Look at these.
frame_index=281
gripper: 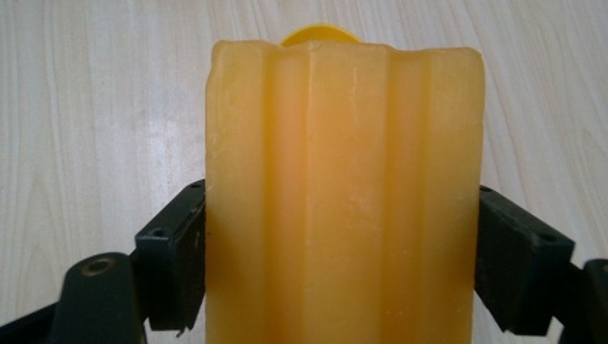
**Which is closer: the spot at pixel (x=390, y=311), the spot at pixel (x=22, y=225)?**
Of the spot at pixel (x=390, y=311) and the spot at pixel (x=22, y=225), the camera is closer to the spot at pixel (x=390, y=311).

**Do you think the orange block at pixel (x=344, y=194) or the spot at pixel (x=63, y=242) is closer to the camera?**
Checking the orange block at pixel (x=344, y=194) against the spot at pixel (x=63, y=242), the one with less depth is the orange block at pixel (x=344, y=194).

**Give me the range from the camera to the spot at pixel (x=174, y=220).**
The z-distance from the camera to the spot at pixel (x=174, y=220) is 7.1 centimeters.

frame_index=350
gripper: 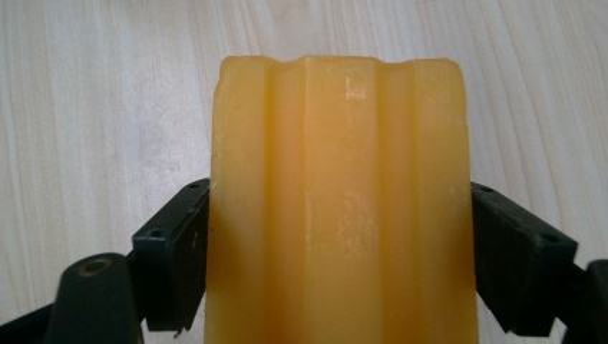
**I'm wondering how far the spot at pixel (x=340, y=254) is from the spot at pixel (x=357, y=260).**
In the real scene, the spot at pixel (x=357, y=260) and the spot at pixel (x=340, y=254) are separated by 0.4 centimeters, point to point.

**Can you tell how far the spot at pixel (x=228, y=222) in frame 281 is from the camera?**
The depth of the spot at pixel (x=228, y=222) in frame 281 is 7.6 centimeters.

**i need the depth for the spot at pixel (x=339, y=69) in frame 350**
The spot at pixel (x=339, y=69) in frame 350 is at a depth of 7.9 centimeters.

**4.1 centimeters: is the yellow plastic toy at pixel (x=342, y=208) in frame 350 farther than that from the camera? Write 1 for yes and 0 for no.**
1

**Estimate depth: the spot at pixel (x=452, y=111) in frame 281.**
The camera sees the spot at pixel (x=452, y=111) in frame 281 at a depth of 7.4 centimeters.

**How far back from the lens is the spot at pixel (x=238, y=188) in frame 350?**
Along the camera's viewing axis, the spot at pixel (x=238, y=188) in frame 350 is 7.7 centimeters out.

